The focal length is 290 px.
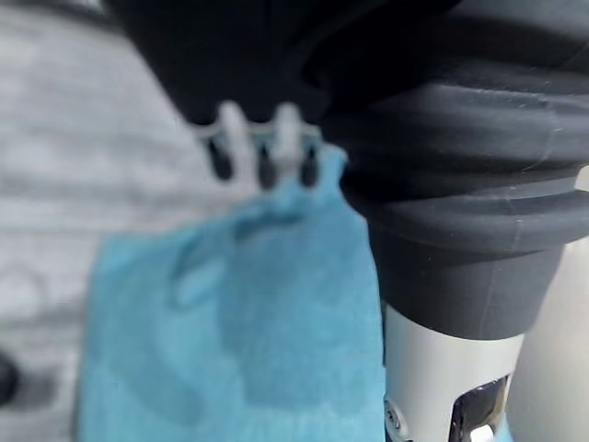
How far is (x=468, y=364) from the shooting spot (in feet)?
0.31

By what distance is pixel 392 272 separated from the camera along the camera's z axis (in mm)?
94

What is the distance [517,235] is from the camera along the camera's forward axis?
6.3cm

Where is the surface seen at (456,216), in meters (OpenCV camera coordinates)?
(0.036, -0.005, 0.067)

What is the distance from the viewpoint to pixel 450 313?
3.44 inches

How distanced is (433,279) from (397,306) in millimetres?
20

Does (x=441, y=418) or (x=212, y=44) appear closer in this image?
(x=212, y=44)

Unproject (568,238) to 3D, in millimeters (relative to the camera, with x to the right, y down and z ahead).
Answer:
(63, 0, 68)

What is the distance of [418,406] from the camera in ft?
0.35

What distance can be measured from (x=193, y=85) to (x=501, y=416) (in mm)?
161

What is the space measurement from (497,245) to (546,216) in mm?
12

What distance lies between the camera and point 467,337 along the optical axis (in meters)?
0.09

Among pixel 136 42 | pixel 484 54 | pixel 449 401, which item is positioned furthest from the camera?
pixel 449 401

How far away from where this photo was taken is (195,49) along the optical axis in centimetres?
7.6

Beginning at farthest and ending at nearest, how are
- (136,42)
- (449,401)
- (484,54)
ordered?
(449,401)
(136,42)
(484,54)

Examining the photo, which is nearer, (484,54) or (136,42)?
(484,54)

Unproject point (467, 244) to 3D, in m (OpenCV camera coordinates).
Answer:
(0.039, 0.002, 0.067)

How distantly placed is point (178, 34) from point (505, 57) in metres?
0.07

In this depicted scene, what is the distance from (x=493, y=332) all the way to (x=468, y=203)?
0.05 m

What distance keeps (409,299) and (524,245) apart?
37mm

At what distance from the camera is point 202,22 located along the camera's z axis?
0.06 metres

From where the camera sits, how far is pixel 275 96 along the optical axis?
0.09 m

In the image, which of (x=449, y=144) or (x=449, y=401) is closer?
(x=449, y=144)
